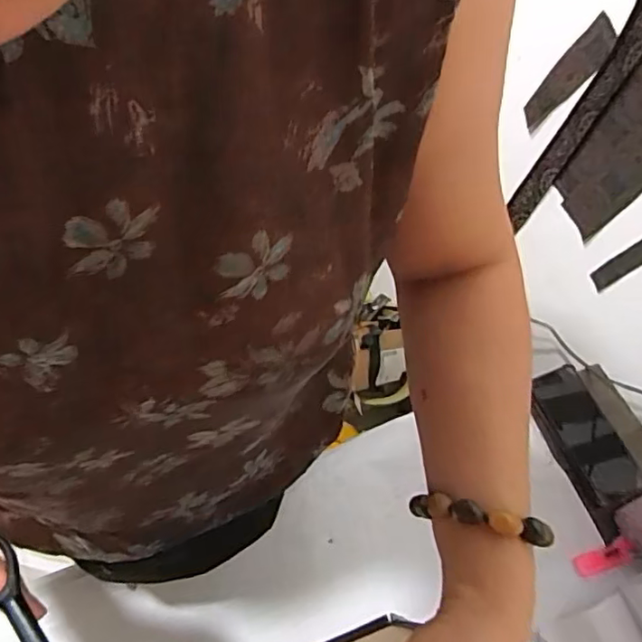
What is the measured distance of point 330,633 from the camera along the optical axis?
2.027 ft

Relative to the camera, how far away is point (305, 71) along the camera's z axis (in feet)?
0.619

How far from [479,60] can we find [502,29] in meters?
0.018

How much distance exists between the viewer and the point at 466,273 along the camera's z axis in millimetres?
366

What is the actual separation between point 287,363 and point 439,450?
0.462ft

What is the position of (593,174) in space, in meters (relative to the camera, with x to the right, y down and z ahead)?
(0.349, -0.197, 0.752)

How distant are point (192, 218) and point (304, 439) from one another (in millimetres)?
318

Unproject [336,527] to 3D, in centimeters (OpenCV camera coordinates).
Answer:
(1.2, 24.1, 66.7)

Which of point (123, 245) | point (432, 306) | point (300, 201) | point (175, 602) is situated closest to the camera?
point (123, 245)

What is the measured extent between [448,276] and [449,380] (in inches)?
2.74

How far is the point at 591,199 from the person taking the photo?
768 millimetres

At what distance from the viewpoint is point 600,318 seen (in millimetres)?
813

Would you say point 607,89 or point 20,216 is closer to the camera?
point 20,216

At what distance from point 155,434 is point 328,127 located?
0.577 feet

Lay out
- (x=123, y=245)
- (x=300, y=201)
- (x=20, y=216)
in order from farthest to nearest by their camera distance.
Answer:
(x=300, y=201) → (x=123, y=245) → (x=20, y=216)

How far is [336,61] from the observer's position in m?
0.193

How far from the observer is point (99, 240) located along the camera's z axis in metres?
0.184

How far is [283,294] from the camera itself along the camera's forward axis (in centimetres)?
23.5

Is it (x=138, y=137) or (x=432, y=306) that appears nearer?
(x=138, y=137)

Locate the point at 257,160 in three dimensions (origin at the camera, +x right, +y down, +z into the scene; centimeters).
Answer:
(-2.5, -6.0, 19.4)

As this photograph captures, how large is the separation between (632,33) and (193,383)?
663mm

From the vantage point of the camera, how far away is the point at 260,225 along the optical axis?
21.0cm

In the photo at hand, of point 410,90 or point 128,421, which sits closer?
point 410,90
